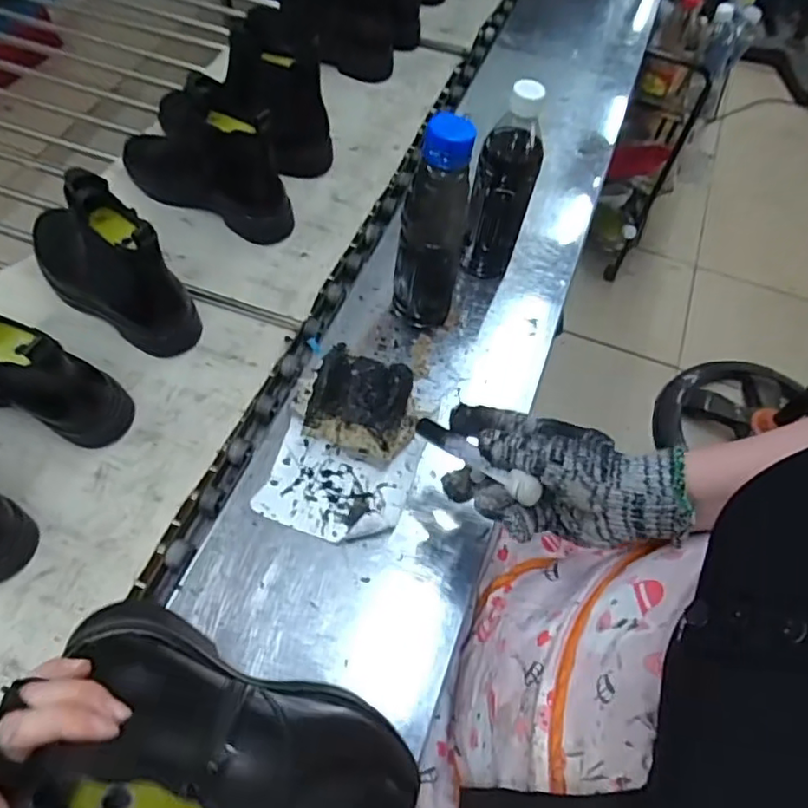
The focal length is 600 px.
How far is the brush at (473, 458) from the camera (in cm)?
46.5
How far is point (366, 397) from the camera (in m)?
0.51
